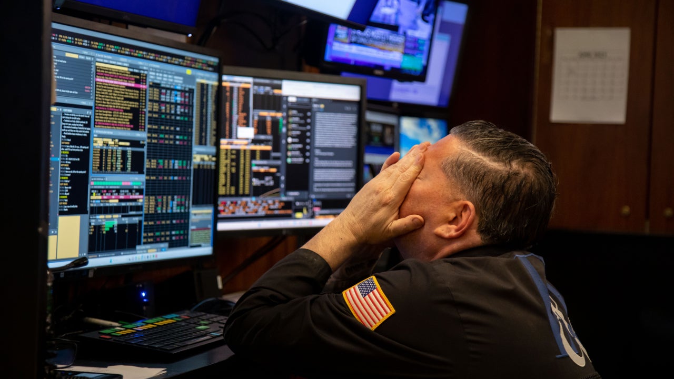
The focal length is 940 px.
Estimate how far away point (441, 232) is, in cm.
156.0
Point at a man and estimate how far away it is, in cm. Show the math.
Position in the image: (433, 282)
Edge pixels: (230, 347), (546, 226)
Span in the image = √((546 − 230)² + (347 − 226)²) = 338 px
True span ≈ 53.7 cm
Distance = focal length × true span ÷ span in the image = 940 × 53.7 ÷ 338 = 149.3 cm
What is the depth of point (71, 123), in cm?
164.4
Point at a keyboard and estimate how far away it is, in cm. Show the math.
Position in the image: (158, 336)
Edge pixels: (78, 348), (222, 329)
Span in the image = √((222 − 78)² + (348 − 329)²) = 145 px
True span ≈ 24.6 cm
Distance = focal length × true span ÷ span in the image = 940 × 24.6 ÷ 145 = 159.5 cm
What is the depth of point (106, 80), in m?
1.696
